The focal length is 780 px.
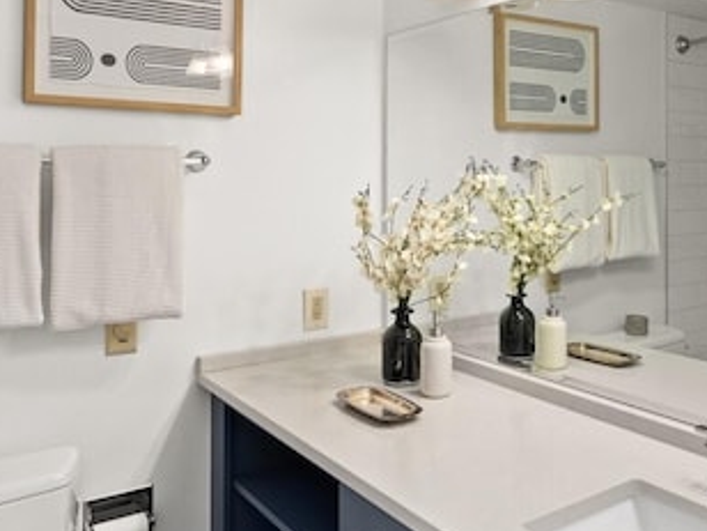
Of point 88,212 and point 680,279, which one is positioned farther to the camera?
point 88,212

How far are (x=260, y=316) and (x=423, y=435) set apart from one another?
77 centimetres

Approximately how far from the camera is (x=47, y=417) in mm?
1938

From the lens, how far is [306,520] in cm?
176

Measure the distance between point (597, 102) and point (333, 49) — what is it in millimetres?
845

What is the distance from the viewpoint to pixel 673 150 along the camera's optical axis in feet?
4.97

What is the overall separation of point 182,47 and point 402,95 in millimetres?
610

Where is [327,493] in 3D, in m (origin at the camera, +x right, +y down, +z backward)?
(-0.06, 0.56, -1.93)

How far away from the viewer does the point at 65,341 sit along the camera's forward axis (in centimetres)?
195

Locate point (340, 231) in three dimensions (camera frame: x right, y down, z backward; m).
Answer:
(-0.03, -0.10, -2.30)

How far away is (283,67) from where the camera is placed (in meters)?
2.19

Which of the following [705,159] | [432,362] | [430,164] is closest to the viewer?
[705,159]

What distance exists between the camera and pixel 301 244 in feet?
7.34

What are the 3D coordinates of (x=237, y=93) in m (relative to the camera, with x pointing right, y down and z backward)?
(-0.28, -0.43, -2.09)

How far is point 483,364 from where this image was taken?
1.99 m

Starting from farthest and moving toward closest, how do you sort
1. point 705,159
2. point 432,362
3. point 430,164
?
1. point 430,164
2. point 432,362
3. point 705,159

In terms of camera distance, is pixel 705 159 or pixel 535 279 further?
pixel 535 279

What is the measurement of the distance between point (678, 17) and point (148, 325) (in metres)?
1.41

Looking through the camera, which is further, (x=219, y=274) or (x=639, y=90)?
(x=219, y=274)

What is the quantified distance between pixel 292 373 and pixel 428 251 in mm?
500

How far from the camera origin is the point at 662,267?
5.14ft

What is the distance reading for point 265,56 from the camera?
216 cm

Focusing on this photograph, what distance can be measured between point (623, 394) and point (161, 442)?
46.4 inches
